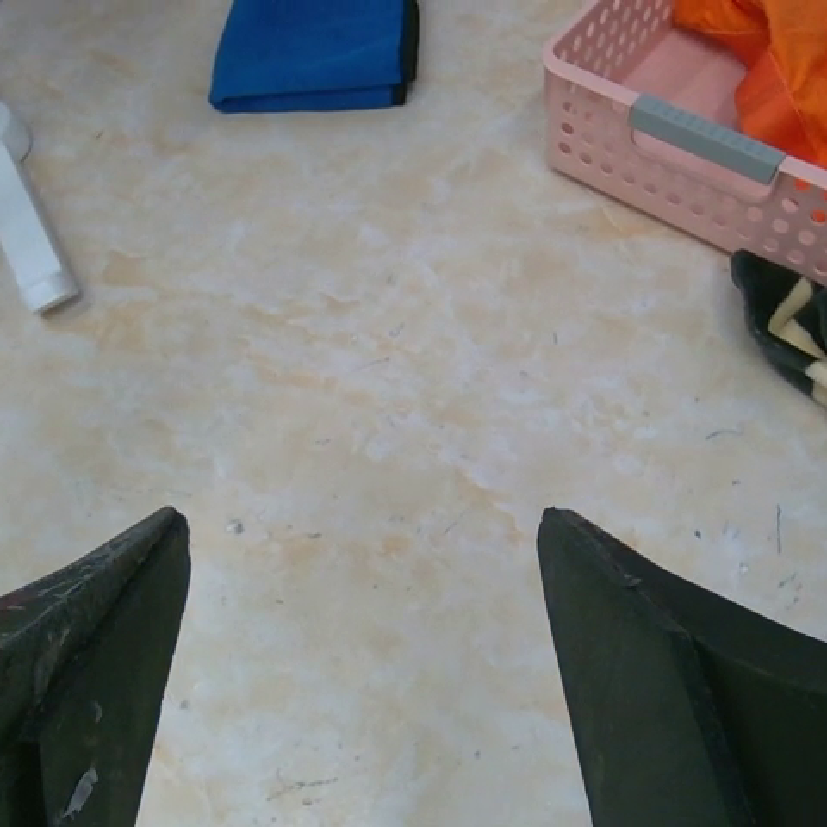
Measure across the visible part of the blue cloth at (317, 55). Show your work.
Physical size ≈ 14.8 cm
Edges: (216, 55), (416, 55)
Size in the image = 416 - 216 = 200 px
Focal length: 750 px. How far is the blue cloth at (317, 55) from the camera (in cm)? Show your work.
Depth = focal length × physical size / size in the image = 750 × 14.8 / 200 = 55.5 cm
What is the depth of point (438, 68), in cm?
54.2
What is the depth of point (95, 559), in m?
0.11
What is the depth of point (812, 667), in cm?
6.9
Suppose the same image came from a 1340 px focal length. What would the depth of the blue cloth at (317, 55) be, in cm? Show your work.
Depth = focal length × physical size / size in the image = 1340 × 14.8 / 200 = 99.2 cm
